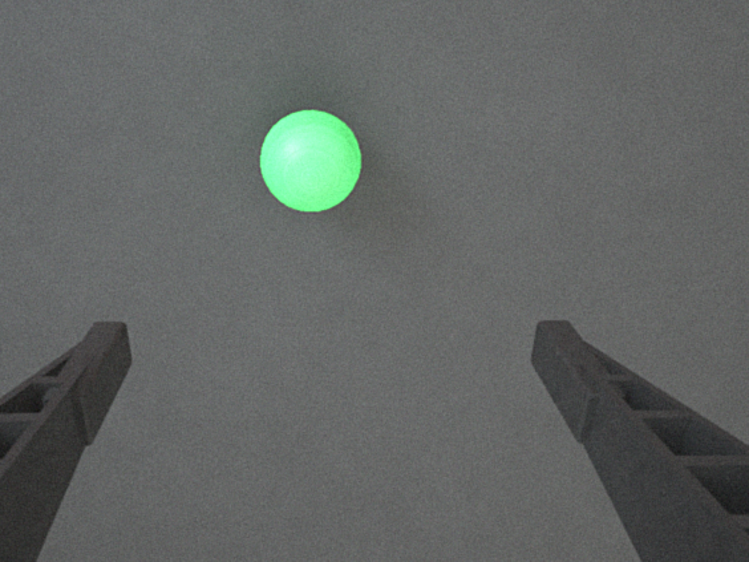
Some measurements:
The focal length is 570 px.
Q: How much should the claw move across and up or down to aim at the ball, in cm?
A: left by 0.6 centimetres, then up by 1.5 centimetres
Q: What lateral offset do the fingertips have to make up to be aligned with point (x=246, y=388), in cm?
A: left by 4.5 centimetres
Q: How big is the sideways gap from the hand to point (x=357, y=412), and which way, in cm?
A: right by 2.0 centimetres
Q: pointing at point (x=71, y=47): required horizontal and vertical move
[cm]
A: left by 10.7 centimetres, then up by 5.4 centimetres
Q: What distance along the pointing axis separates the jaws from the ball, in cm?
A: 10.4 centimetres
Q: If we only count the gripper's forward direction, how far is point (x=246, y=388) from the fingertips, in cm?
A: 15.2 centimetres
